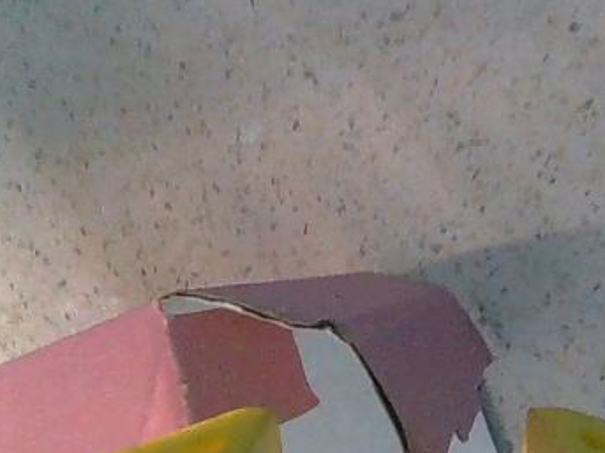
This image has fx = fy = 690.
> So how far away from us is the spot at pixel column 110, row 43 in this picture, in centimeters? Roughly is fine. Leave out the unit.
29
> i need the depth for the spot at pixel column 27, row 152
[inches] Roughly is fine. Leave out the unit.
12
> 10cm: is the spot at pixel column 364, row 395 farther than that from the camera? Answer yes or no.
Yes.
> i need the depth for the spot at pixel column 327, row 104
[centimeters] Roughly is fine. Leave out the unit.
25
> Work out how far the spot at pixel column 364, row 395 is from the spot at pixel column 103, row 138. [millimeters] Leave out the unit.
143
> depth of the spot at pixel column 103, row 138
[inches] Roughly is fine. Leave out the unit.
11
